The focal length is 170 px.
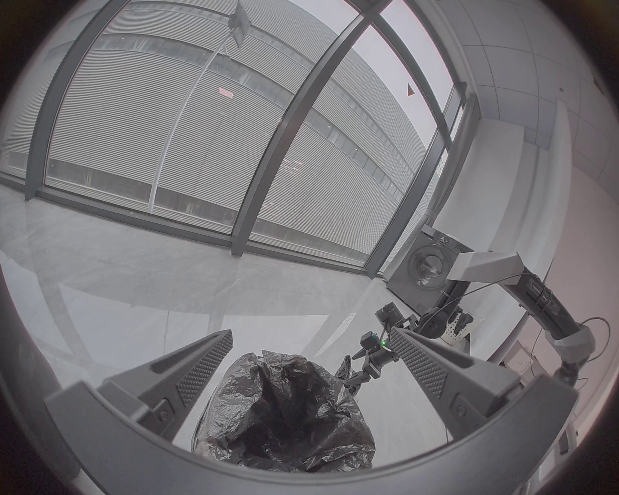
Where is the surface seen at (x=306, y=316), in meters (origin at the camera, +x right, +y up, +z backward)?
(-0.014, -0.318, -0.742)

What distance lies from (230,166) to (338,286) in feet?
3.456

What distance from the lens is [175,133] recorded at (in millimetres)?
576

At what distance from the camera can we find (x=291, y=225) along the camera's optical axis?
3.809 ft

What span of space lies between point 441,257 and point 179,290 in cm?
196.3

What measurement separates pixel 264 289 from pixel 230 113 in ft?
2.974

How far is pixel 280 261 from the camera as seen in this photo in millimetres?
1122

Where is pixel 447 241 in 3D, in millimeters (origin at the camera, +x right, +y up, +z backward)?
(1346, 67, -1335)

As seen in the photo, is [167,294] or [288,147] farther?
[288,147]

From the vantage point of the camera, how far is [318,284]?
109.6 cm

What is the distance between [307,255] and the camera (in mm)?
1331

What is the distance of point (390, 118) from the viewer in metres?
1.040

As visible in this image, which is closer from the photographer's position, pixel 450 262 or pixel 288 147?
pixel 288 147

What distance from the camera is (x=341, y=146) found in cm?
100.6

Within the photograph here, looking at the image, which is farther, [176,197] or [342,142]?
[342,142]

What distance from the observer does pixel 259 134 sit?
773 millimetres

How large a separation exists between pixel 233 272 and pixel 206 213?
1.318 feet

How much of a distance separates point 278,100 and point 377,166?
90.0 cm

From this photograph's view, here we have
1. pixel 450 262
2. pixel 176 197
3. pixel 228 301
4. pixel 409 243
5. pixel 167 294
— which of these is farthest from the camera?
pixel 409 243

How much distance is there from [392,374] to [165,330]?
88.4 cm

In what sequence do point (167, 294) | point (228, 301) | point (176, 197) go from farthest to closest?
point (176, 197) > point (228, 301) > point (167, 294)

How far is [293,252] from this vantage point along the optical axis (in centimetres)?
123.7

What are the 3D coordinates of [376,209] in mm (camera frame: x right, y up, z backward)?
(628, 360, -1476)
